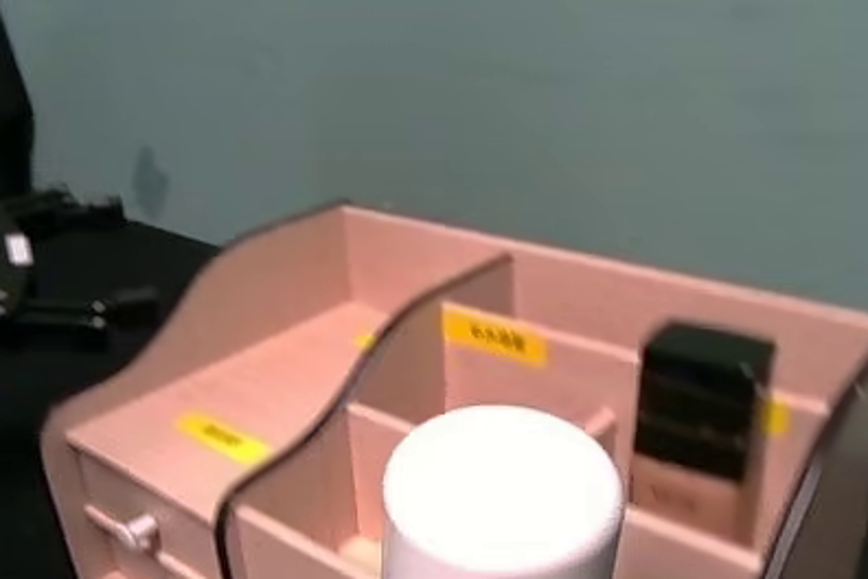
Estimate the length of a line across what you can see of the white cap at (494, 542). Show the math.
Actual size ≈ 3.1 cm
Endpoints: (387, 540), (615, 545)
Apparent size = sqrt((615 - 387)^2 + (545 - 540)^2) = 228 px
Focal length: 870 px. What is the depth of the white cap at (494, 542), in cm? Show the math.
Distance = focal length * actual size / apparent size = 870 * 3.1 / 228 = 11.8 cm
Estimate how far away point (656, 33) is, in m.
0.478
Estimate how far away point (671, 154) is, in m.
0.499
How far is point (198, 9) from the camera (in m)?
0.731
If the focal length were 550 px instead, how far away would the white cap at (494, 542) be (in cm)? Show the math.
Distance = focal length * actual size / apparent size = 550 * 3.1 / 228 = 7.5 cm
